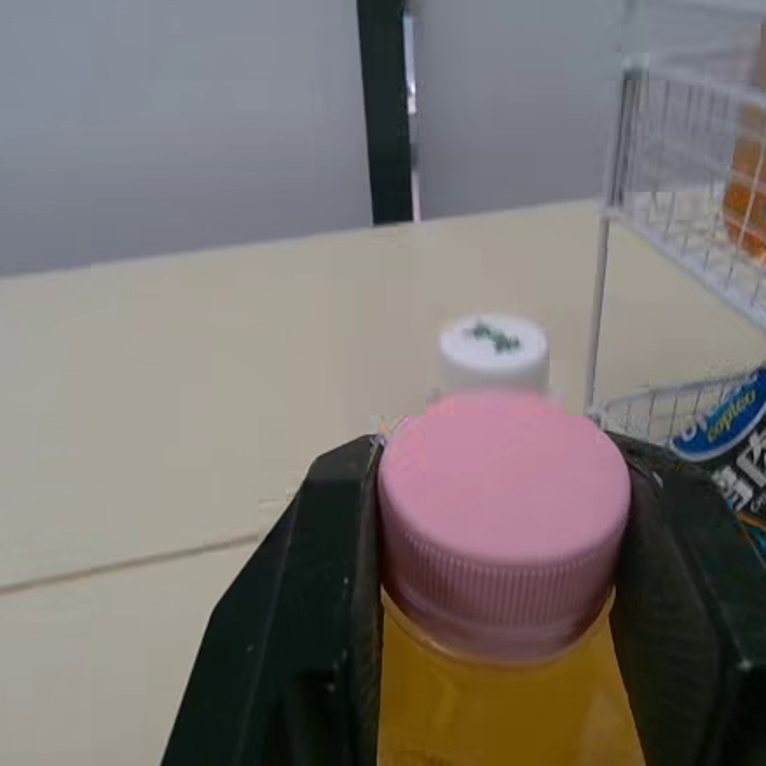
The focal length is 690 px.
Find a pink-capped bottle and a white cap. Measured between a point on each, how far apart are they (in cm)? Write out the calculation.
Pink-capped bottle: at (505, 492), depth: about 7.8 cm
White cap: at (489, 351), depth: about 18.3 cm
Difference across the image: about 2.3 cm
Depth difference = 18.3 - 7.8 = 10.5 cm
Distance = sqrt(difference across the image^2 + depth difference^2) = sqrt(2.3^2 + 10.5^2) = 10.7 cm
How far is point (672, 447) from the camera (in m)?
0.295
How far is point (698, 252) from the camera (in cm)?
22.8
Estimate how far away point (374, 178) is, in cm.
77.3
